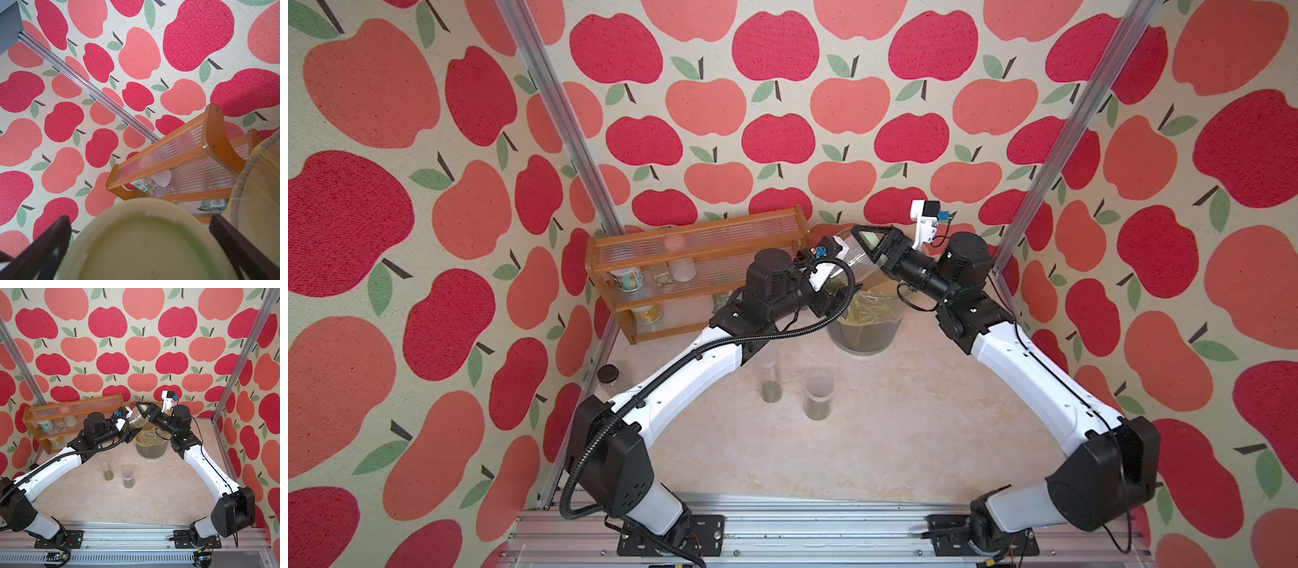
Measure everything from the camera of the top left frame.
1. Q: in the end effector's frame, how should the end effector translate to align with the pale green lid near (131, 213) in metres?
0.004 meters left; 0.023 meters up
